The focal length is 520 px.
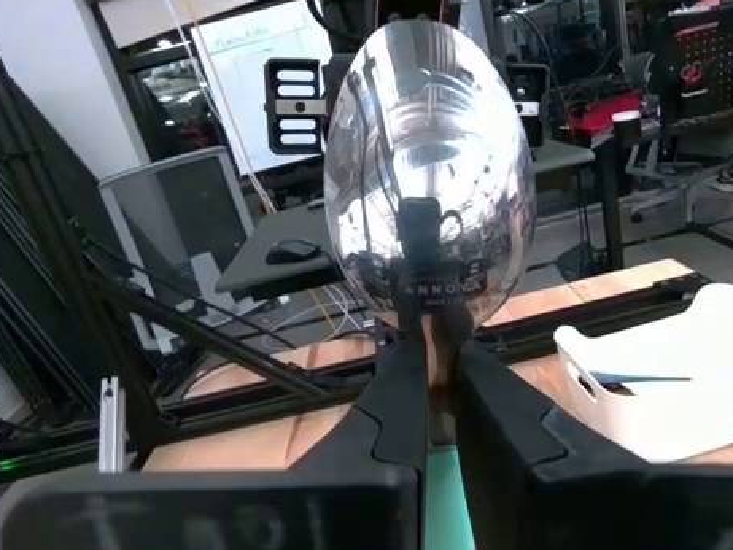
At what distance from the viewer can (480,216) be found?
0.09 meters

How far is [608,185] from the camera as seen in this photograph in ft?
7.99

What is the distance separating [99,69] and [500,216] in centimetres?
363.4

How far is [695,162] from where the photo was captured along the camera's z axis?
2833mm

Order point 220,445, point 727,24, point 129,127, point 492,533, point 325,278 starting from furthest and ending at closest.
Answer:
1. point 129,127
2. point 727,24
3. point 325,278
4. point 220,445
5. point 492,533

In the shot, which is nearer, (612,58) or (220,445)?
(220,445)

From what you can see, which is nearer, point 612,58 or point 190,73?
point 612,58

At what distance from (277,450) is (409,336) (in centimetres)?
54.0

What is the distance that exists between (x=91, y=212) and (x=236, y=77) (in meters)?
1.12

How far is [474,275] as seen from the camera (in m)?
0.09

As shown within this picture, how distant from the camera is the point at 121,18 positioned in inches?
128.88

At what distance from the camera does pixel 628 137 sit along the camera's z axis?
2.02 metres

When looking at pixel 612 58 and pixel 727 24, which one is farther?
pixel 612 58

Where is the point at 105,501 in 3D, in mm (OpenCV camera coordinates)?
(-18, 16, 37)

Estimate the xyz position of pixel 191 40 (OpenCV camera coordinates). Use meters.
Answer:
(-1.049, -1.415, 3.144)

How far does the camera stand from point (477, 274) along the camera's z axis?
0.09 meters

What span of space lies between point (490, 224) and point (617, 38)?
12.093 ft

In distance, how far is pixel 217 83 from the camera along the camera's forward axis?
306.7 cm

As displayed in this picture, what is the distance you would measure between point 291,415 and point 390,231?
599 mm

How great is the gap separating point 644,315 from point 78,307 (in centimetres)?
67.2

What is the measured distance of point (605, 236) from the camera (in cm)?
276.5

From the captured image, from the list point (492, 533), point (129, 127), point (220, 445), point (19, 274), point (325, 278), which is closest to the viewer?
point (492, 533)

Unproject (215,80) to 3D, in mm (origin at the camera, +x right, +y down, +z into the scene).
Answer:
(-881, -1144, 3060)
